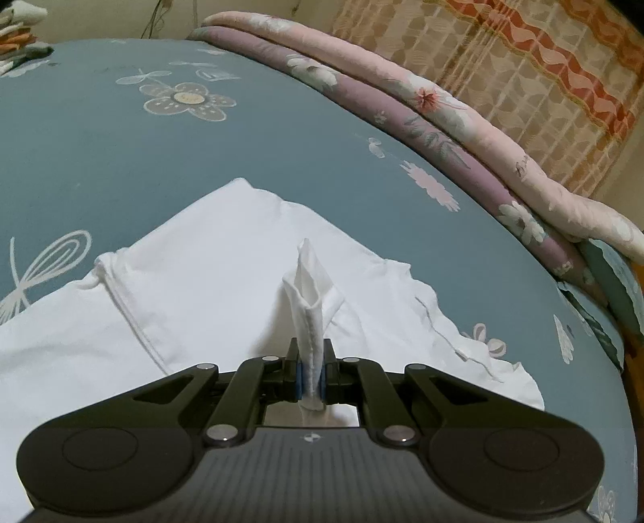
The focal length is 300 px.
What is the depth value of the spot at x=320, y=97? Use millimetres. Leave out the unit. 728
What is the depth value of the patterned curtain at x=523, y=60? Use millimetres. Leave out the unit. 1263
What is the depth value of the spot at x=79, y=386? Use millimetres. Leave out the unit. 104
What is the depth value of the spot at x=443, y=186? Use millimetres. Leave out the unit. 611
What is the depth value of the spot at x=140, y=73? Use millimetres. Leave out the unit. 395
